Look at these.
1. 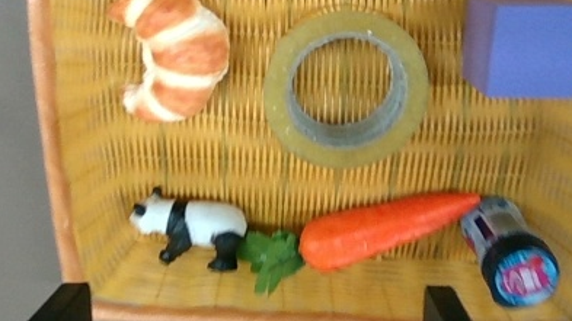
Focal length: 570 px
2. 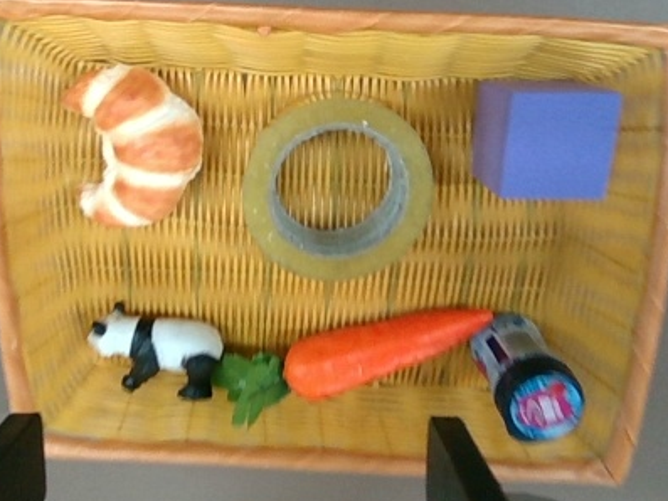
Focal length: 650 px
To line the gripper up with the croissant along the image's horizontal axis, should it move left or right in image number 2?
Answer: Left
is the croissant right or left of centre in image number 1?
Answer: Left
